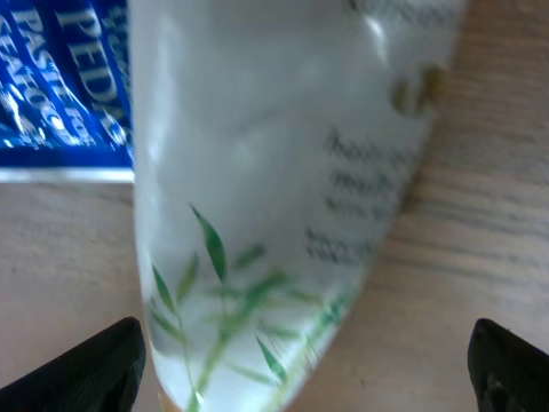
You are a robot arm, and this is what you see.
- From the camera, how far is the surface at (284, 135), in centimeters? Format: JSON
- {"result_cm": 9.2}
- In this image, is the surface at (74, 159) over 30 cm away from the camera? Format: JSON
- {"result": false}
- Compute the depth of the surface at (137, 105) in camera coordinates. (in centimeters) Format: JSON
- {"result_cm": 9.4}
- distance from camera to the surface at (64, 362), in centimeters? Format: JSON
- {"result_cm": 7.3}
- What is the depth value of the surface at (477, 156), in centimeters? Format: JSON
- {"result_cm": 10.2}
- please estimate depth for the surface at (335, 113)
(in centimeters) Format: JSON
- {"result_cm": 9.0}
